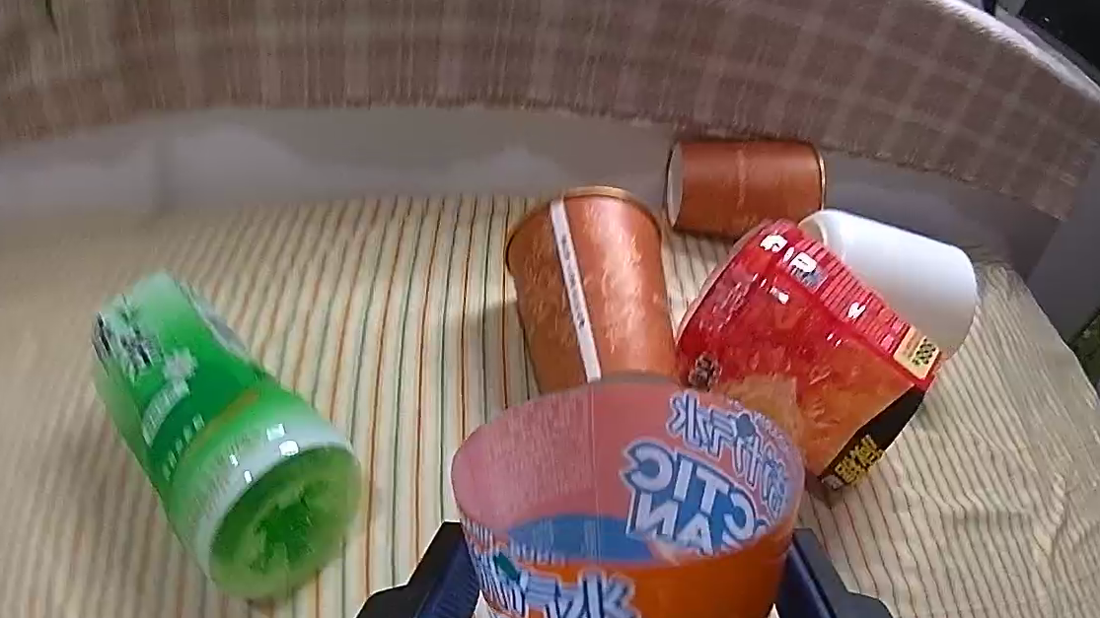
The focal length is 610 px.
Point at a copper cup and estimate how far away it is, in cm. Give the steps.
Pixel: (582, 257)
Edge pixels: (517, 296), (663, 278)
Span in the image = √((663 - 517)² + (296 - 278)²) = 147 px
Actual span ≈ 6.0 cm
Depth = focal length · actual span / span in the image = 610 · 6.0 / 147 = 24.9 cm
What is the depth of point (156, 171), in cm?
26.1
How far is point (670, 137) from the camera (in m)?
0.337
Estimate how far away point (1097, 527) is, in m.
0.295
